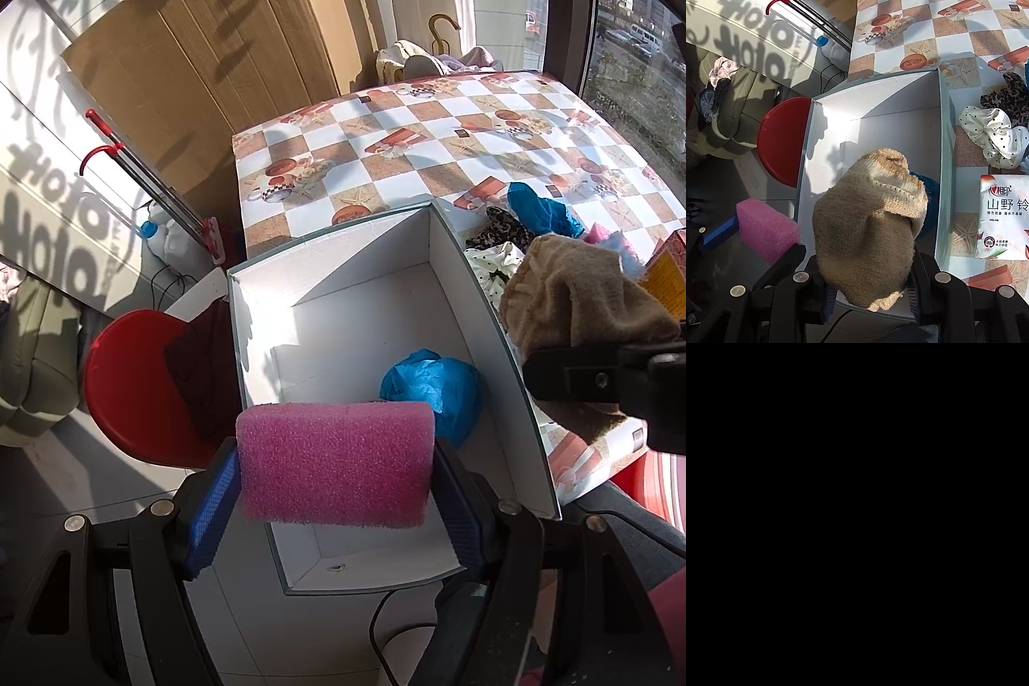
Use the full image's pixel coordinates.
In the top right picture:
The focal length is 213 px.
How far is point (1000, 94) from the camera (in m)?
0.239
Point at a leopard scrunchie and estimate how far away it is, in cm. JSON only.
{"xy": [1009, 102], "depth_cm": 23.4}
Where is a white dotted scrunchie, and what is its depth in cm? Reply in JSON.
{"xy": [992, 137], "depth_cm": 20.0}
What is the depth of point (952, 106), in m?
0.288
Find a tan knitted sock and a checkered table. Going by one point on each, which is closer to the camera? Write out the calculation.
Tan knitted sock: pixel (869, 225), depth ≈ 8.0 cm
Checkered table: pixel (989, 26), depth ≈ 26.8 cm
Comparison: 8.0 < 26.8
Closer: tan knitted sock
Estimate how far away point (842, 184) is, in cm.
9.0
